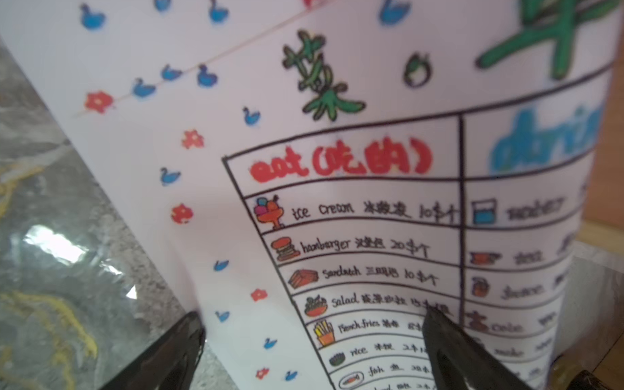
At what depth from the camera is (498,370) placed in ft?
0.207

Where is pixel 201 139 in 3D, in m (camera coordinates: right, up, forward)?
(-0.035, 0.016, 0.071)

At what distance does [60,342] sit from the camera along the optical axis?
0.081 metres

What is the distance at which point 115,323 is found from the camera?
86mm

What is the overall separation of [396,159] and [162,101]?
0.073 metres

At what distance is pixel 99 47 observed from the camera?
0.061 m

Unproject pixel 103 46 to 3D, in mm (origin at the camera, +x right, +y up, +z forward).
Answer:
(-57, 38, 61)

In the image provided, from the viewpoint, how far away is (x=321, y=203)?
0.081 metres

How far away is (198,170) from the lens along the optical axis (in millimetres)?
75

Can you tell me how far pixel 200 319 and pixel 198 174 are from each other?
0.058 meters

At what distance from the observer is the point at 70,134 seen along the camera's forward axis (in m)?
0.067

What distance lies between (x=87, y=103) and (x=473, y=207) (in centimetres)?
11.9

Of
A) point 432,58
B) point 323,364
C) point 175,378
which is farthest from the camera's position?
point 323,364

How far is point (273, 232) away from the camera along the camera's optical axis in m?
0.084

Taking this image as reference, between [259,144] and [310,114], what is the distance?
0.019 metres

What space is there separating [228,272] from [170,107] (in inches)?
2.28

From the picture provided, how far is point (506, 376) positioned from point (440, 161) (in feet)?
0.188

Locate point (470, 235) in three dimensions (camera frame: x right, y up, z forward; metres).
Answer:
(0.052, -0.012, 0.075)

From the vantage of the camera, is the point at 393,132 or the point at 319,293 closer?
the point at 393,132

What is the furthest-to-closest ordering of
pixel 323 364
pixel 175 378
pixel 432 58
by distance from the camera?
pixel 323 364 > pixel 175 378 > pixel 432 58

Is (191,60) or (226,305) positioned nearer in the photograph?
(191,60)

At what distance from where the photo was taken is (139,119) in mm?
67
